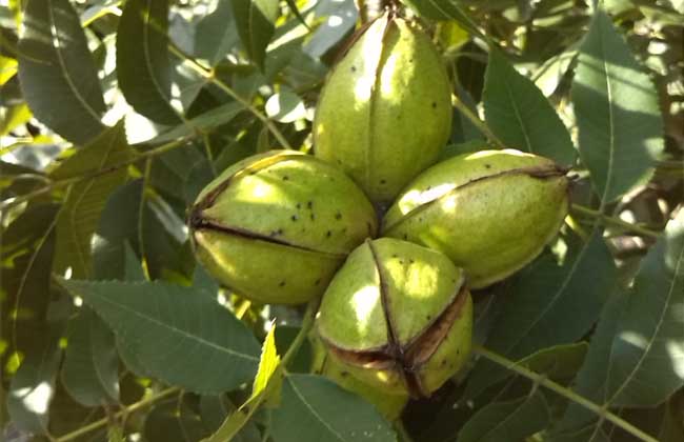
How wide does the twig near 616,221 measure? Tell me briefly. The estimated width of the twig near 616,221 is 0.2 centimetres.
Width of the nut shell near 385,108 greater than 8 centimetres? Write 1 for yes and 0 for no. 0
So which is further, the green leaf near 175,333 or the leaf stem near 228,92? Answer in a sentence. Out of the green leaf near 175,333 and the leaf stem near 228,92, the one further from the camera is the leaf stem.
